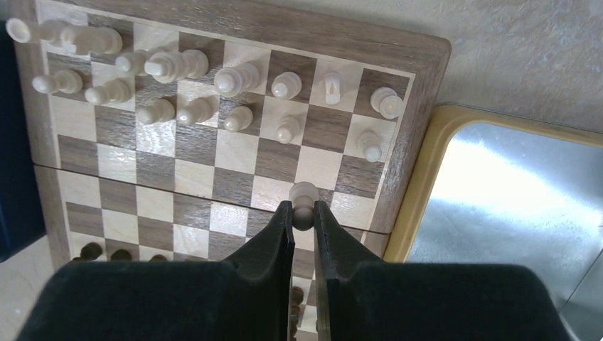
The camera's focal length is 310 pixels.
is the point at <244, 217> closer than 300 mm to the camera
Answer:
yep
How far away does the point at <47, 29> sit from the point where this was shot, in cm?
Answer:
18.8 cm
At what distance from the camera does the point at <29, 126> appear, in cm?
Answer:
23.1 cm
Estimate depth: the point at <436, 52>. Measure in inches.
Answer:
7.6 in
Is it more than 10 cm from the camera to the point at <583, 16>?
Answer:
yep
